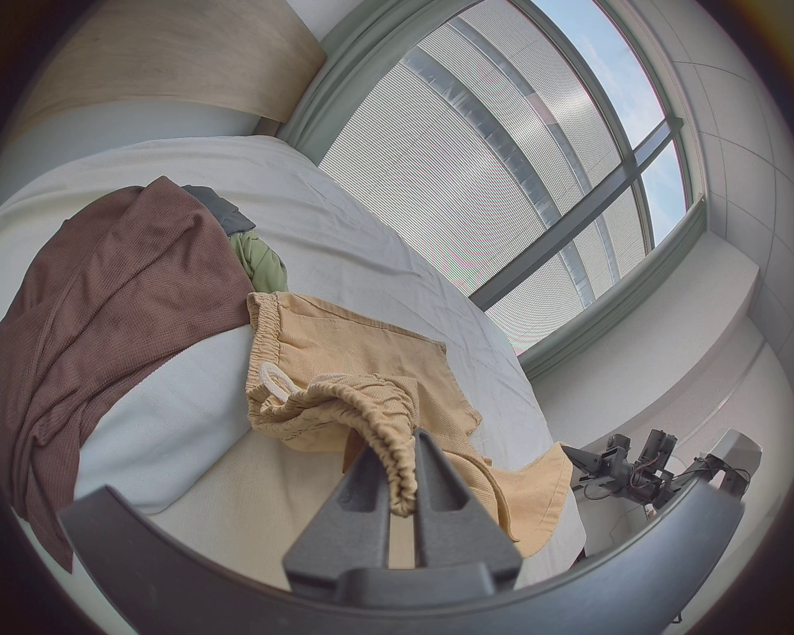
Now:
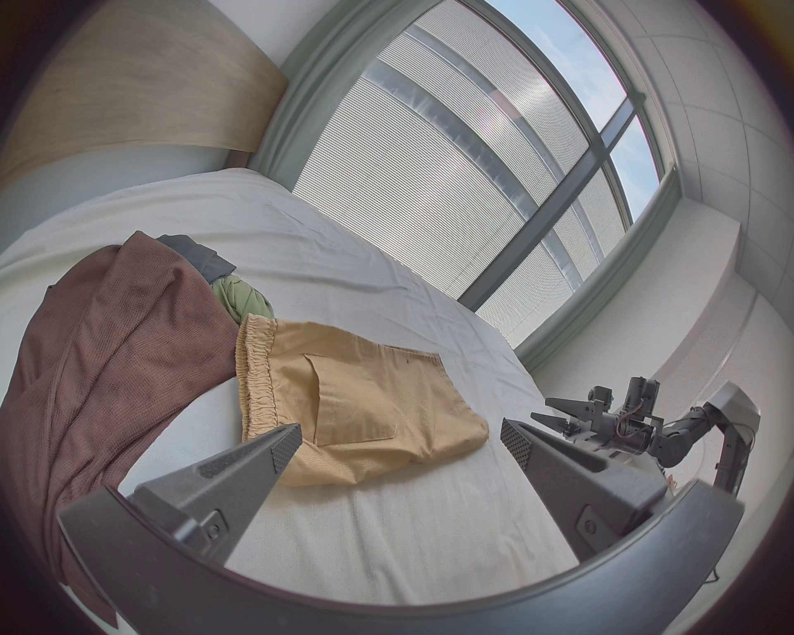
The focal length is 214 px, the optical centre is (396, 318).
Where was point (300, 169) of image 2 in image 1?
[328, 145]
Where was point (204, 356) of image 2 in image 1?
[212, 302]
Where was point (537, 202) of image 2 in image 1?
[561, 212]
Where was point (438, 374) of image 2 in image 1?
[441, 364]
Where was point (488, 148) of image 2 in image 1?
[519, 151]
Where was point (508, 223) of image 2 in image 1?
[529, 229]
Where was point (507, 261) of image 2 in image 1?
[522, 265]
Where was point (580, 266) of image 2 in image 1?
[595, 283]
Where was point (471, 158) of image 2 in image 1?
[501, 158]
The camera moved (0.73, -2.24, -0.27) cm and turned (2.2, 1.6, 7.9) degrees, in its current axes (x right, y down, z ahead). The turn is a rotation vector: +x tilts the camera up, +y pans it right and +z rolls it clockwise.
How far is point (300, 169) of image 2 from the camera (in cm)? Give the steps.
Match in image 1: (328, 145)
Lens distortion: too large to triangulate
Depth ≈ 83.4 cm
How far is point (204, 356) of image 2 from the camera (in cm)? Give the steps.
Match in image 1: (212, 302)
Lens distortion: too large to triangulate
Depth ≈ 17.6 cm
